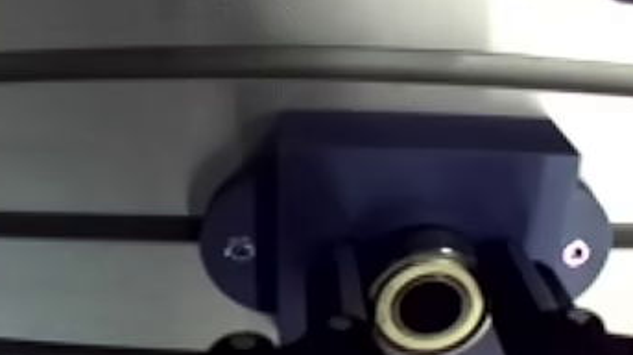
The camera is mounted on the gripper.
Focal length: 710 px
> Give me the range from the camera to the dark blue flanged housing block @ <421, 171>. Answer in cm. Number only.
16.9
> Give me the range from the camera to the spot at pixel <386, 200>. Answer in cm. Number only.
17.2
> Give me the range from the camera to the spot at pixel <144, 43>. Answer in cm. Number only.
17.9
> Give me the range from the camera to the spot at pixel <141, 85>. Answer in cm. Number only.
18.5
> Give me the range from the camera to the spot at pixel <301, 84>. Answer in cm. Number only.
18.5
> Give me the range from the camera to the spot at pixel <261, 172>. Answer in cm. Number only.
18.9
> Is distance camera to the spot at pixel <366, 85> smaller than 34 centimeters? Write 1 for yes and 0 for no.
1
